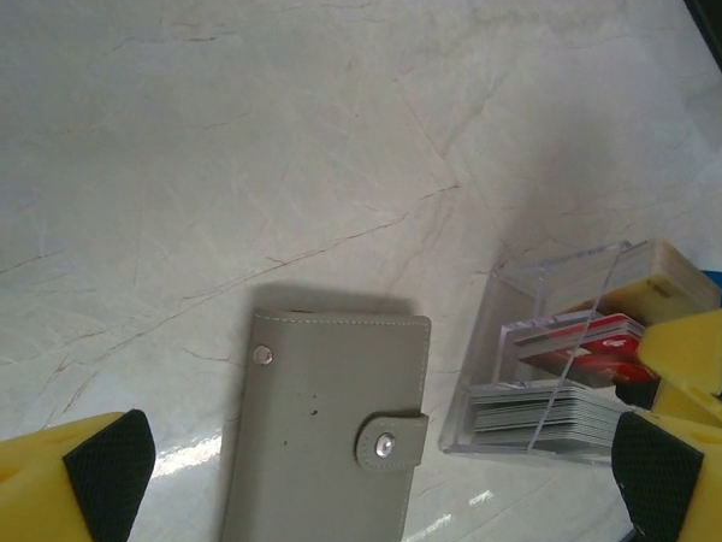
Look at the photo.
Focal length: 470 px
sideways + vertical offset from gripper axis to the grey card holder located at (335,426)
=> 1.7 cm to the left, then 6.5 cm down
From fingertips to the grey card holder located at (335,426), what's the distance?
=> 9.5 cm
